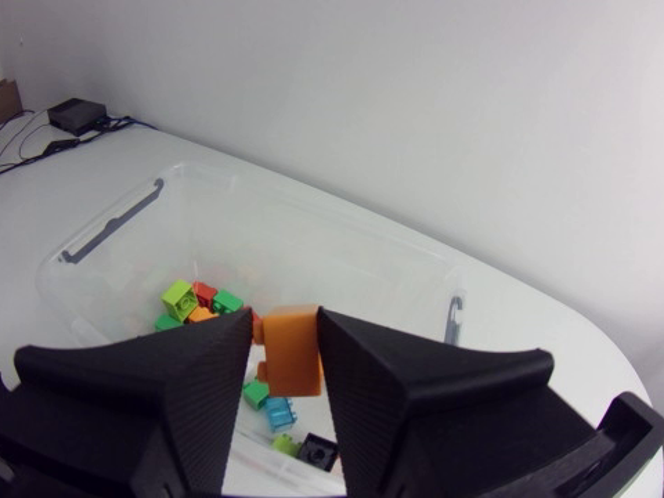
nearer the camera, point 263,450 or the held orange brick at 291,356: the held orange brick at 291,356
nearer the camera, point 428,307 or point 421,219: point 428,307
nearer the camera, point 505,210 or point 444,302: point 444,302
nearer the camera, point 166,205 or point 105,51: point 166,205
